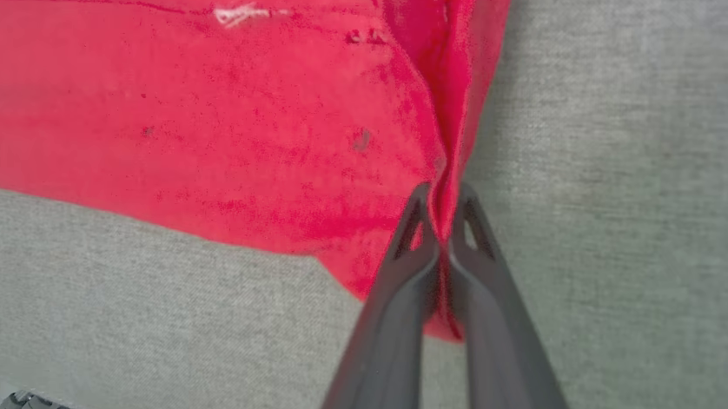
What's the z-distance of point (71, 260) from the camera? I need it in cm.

17.9 cm

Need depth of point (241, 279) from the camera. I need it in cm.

14.7 cm

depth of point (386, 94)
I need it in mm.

113 mm

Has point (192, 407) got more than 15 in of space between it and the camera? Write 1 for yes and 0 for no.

0

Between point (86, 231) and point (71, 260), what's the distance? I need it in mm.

15 mm

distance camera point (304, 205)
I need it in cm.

13.0 cm

